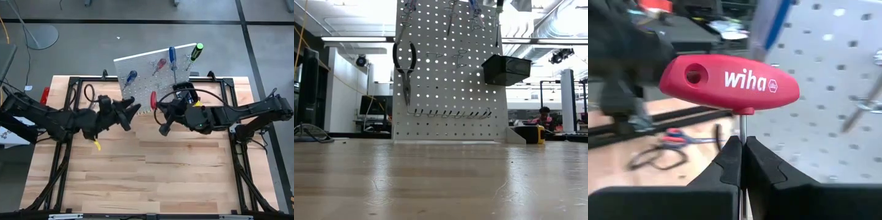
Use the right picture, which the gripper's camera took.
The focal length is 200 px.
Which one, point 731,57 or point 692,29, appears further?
point 692,29

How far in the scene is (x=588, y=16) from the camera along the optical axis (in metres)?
0.125

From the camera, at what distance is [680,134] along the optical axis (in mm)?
633

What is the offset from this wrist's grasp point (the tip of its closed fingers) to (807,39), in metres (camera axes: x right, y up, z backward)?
(0.079, 0.101, -0.125)

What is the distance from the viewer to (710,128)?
0.694 meters

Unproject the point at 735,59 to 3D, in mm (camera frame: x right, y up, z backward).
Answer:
(0, 23, -90)

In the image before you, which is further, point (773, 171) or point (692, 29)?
point (692, 29)

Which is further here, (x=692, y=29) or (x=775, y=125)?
(x=692, y=29)

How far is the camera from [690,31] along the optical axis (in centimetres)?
101.5

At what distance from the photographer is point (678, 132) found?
635 mm

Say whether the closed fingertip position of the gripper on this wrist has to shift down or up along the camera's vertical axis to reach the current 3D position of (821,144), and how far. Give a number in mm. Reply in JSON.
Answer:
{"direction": "down", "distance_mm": 25}

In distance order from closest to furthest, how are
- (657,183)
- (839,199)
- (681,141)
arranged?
(839,199) → (657,183) → (681,141)

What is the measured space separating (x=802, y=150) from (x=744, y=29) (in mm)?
2265

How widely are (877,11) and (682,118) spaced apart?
614mm

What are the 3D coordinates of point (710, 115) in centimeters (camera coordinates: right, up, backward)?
(-9.2, -2.0, -74.6)

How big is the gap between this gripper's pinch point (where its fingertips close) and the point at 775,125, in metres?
0.191

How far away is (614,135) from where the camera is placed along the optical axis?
56.7cm

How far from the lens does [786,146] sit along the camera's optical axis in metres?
0.291

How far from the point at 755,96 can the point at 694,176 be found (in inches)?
18.60

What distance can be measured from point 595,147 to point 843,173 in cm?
59.5

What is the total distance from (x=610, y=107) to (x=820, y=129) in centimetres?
48.9

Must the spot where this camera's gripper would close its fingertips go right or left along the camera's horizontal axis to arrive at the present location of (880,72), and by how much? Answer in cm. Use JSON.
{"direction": "right", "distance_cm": 13.9}

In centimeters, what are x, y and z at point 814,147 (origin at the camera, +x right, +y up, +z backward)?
(10.4, -4.9, -26.6)

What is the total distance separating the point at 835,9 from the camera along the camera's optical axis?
0.693 feet

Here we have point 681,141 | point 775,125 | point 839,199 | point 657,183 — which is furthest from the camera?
point 681,141

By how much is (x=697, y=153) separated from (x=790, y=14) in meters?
0.457

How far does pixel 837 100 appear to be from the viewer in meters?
0.234
